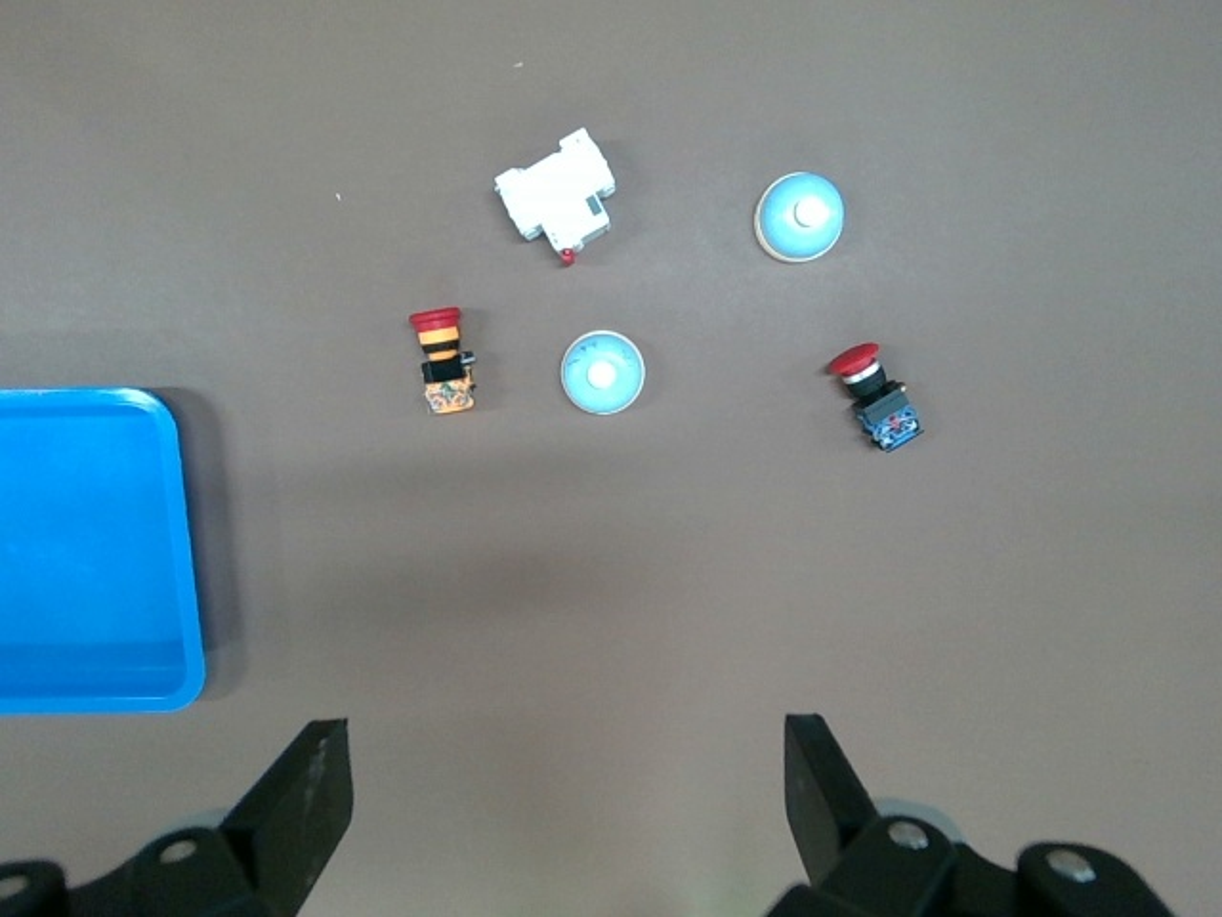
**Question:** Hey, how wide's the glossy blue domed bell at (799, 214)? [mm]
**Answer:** around 62mm

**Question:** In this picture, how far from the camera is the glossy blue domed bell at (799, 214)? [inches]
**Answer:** around 20.3in

